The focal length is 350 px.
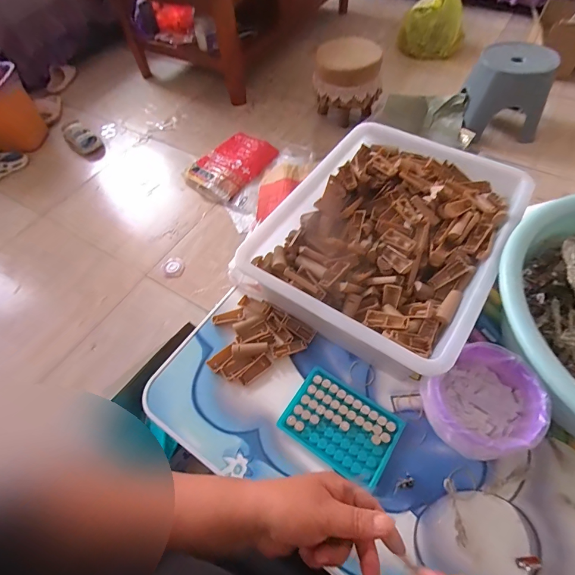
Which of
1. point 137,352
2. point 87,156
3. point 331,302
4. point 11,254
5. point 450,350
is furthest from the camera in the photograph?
point 87,156

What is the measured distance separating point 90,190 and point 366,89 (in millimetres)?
1255

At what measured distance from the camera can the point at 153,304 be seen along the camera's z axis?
1.162m

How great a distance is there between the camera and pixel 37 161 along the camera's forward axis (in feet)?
5.361

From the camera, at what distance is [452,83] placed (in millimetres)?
1937

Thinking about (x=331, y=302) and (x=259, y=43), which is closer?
(x=331, y=302)

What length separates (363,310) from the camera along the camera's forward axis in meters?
0.453

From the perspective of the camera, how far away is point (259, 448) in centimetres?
42.5

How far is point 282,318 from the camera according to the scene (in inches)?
19.98

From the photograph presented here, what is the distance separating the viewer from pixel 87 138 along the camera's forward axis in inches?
64.87

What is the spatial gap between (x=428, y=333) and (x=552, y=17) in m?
2.165

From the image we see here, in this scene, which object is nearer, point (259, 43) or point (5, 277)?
point (5, 277)

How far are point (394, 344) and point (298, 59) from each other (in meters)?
2.293

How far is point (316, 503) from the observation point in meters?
0.289

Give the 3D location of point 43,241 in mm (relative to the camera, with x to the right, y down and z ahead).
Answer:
(-936, -174, 1329)

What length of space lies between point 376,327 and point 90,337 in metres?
0.995

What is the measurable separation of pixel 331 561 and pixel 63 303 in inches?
45.43

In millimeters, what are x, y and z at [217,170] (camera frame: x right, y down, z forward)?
(-288, -482, 1432)

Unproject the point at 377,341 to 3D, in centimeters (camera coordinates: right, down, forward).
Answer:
(10.2, 6.2, 39.6)

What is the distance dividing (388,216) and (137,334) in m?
0.926

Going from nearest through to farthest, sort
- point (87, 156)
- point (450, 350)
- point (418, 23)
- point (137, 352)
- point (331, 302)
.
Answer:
point (450, 350) < point (331, 302) < point (137, 352) < point (87, 156) < point (418, 23)

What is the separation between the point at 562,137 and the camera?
150.4 centimetres

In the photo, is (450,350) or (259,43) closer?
(450,350)
